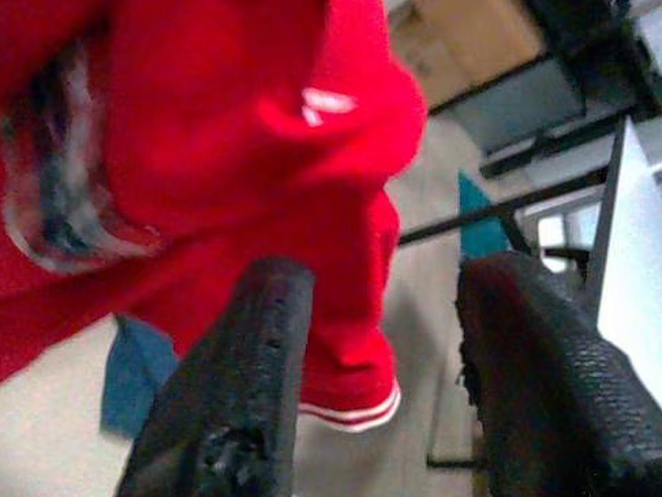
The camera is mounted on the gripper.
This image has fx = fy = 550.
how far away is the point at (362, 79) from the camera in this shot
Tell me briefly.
Maybe 13 cm.

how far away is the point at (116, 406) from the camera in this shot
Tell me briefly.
Maybe 83 cm.

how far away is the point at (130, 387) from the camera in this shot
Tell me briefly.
Maybe 85 cm.

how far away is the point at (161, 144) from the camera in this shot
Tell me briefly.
Maybe 14 cm.

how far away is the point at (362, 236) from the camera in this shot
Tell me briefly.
Maybe 15 cm.

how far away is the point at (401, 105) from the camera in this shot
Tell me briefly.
Maybe 13 cm.

